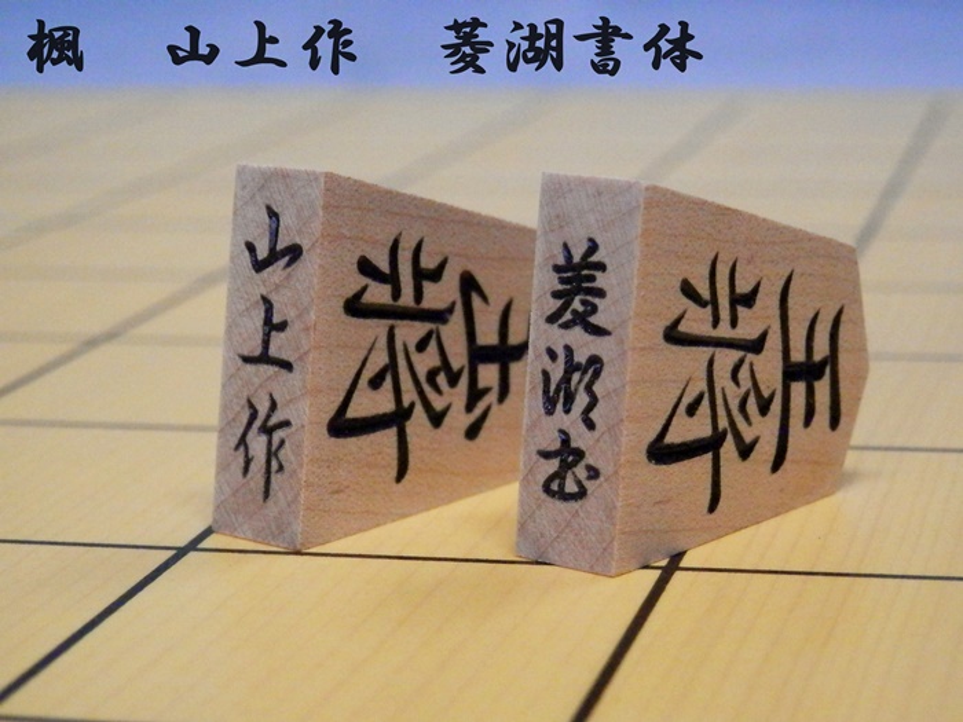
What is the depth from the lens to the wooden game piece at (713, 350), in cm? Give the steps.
Opposite edges: (619, 180), (619, 575)
True size across the view ≈ 3.1 cm
Size in the image = 575 − 180 = 395 px
Focal length ≈ 2440 px
Distance = focal length × true size / size in the image = 2440 × 3.1 / 395 = 19.1 cm
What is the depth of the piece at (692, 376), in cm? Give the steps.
Opposite edges: (619, 180), (619, 576)
True size across the view ≈ 3.1 cm
Size in the image = 576 − 180 = 396 px
Distance = focal length × true size / size in the image = 2440 × 3.1 / 396 = 19.1 cm
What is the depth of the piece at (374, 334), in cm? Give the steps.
Opposite edges: (312, 170), (312, 548)
True size across the view ≈ 3.1 cm
Size in the image = 548 − 170 = 378 px
Distance = focal length × true size / size in the image = 2440 × 3.1 / 378 = 20.0 cm
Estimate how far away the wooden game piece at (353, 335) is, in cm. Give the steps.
Opposite edges: (314, 170), (314, 547)
True size across the view ≈ 3.1 cm
Size in the image = 547 − 170 = 377 px
Distance = focal length × true size / size in the image = 2440 × 3.1 / 377 = 20.1 cm
